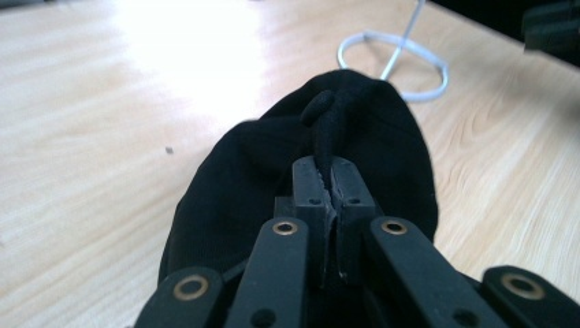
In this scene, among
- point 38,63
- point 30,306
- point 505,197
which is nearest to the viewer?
point 30,306

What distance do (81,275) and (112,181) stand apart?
2.75 inches

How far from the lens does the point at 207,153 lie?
0.249 meters

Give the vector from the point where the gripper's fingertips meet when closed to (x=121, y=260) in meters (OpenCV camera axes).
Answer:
(-0.116, 0.053, 0.072)

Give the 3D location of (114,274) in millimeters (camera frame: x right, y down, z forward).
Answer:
(-108, 67, 180)

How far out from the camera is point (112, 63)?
0.309 metres

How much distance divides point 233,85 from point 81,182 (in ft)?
0.533

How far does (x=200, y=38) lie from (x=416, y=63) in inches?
10.76

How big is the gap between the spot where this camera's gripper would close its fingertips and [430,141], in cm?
21.8

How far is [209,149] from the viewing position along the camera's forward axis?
252 mm

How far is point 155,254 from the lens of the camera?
190mm

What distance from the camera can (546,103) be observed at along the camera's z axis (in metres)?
0.358

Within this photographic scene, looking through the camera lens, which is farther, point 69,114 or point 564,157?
point 564,157

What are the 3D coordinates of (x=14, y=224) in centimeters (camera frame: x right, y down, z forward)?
(-17.9, 3.9, 19.2)

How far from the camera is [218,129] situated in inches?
10.49

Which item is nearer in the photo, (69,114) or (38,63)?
(69,114)

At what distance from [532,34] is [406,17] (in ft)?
0.675

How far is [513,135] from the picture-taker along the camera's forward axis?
31.0cm

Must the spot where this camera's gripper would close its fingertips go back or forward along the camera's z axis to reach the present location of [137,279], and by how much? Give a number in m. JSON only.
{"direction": "forward", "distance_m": 0.066}

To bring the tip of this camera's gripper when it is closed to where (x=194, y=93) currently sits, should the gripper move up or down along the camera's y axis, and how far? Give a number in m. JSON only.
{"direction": "up", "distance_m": 0.078}

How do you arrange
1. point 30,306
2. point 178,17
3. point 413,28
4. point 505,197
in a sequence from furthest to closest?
point 413,28 > point 178,17 > point 505,197 > point 30,306

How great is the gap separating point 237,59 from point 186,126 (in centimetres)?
11.8

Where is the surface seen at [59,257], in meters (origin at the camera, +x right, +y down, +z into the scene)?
(-0.143, 0.058, 0.182)

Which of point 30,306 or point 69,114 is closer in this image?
point 30,306

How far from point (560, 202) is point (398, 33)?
29.3cm

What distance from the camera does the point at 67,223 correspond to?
0.196 metres

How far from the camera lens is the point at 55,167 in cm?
22.2
